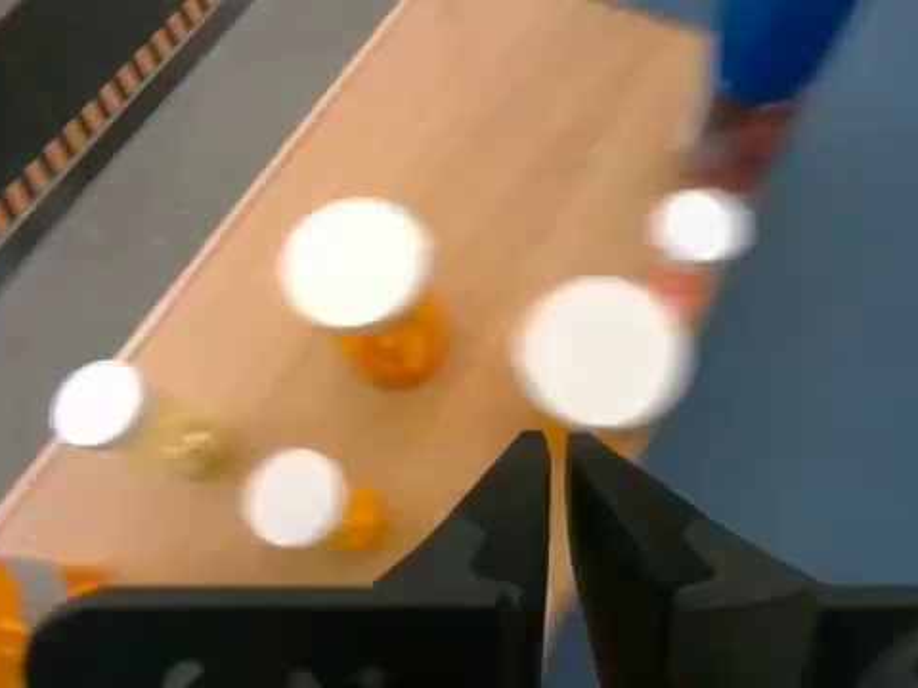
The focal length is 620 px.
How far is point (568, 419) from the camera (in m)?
0.166
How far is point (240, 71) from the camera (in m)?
1.506
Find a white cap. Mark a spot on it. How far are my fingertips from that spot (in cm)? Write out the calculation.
Where the fingertips would meet: at (558, 458), depth ≈ 11.0 cm
White cap: at (356, 249), depth ≈ 18.8 cm
Forward = object depth - fingertip depth = 18.8 - 11.0 = 7.8 cm
Right of the fingertips ≈ -5.4 cm
Down from the fingertips ≈ -5.0 cm
Straight-line distance = √(forward² + right² + down²) = √(7.8² + (-5.4)² + (-5.0)²) = 10.7 cm
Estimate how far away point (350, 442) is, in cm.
23.5
